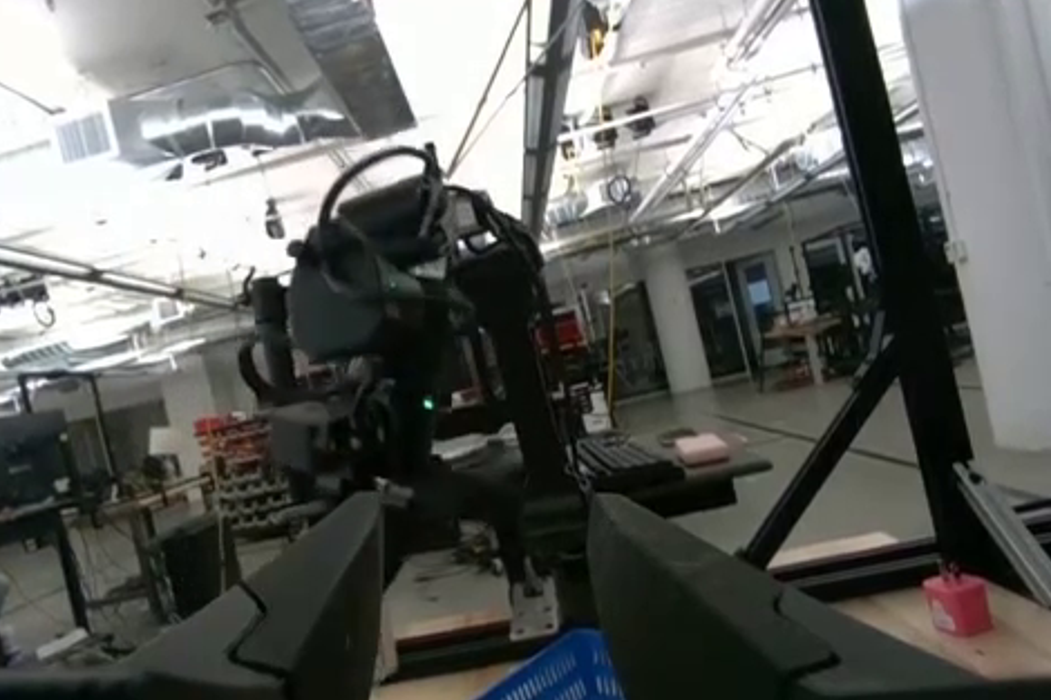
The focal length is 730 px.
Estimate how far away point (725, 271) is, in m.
4.442
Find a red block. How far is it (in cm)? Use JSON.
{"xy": [955, 591], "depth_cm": 58.4}
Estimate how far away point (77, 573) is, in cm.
358.6
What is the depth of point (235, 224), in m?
4.504
